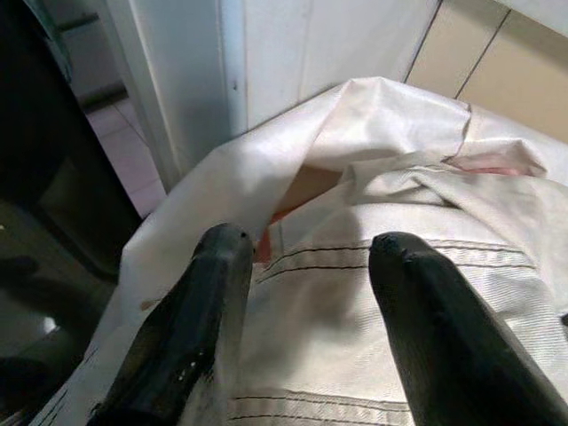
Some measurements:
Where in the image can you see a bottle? I can't find the bottle in this picture.
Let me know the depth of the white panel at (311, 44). 0.234 metres
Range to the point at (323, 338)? 0.124 metres
